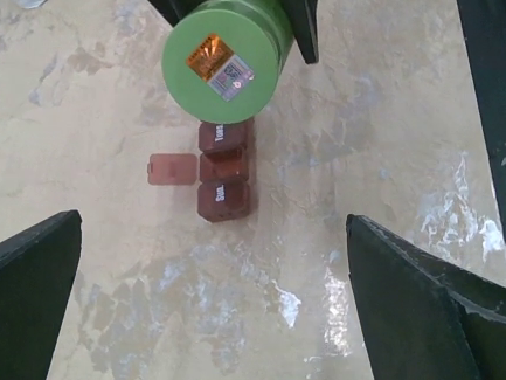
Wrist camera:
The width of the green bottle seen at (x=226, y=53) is 2.6 inches.
